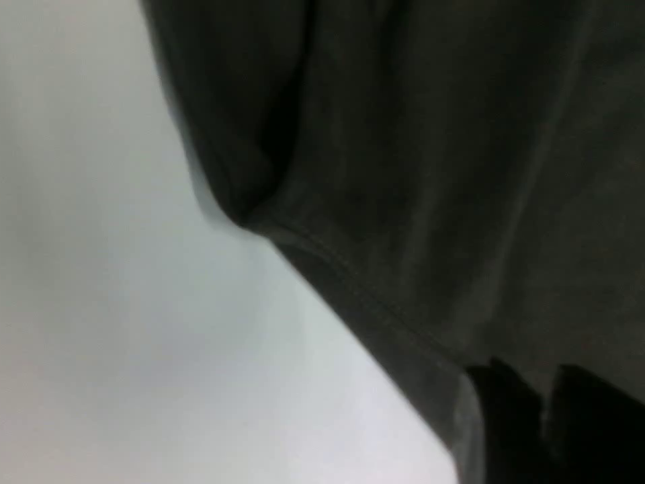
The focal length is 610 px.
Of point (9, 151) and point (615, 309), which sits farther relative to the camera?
point (615, 309)

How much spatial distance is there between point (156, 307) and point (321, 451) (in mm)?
82

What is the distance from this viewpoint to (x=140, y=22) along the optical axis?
179mm

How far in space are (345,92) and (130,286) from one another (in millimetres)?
93

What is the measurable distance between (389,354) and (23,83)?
5.89 inches

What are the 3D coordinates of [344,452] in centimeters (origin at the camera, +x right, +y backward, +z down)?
(0.8, -22.5, 7.8)

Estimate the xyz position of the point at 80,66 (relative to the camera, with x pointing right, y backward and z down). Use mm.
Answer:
(-71, -176, -51)

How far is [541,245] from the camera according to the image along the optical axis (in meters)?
0.237

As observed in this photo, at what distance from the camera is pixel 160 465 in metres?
0.203

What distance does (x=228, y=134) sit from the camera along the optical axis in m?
0.190

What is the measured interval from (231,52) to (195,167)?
37mm

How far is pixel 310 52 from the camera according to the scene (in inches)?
7.66

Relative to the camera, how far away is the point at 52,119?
176mm

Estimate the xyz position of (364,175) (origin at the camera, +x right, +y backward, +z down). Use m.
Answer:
(0.014, -0.209, -0.023)

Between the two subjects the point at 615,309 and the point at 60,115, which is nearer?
the point at 60,115

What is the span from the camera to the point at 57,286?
0.183m

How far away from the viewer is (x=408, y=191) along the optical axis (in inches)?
8.47

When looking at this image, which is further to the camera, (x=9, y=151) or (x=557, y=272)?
(x=557, y=272)

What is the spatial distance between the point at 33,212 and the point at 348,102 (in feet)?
0.342

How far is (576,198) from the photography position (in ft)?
0.781

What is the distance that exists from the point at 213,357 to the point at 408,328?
7.1 centimetres
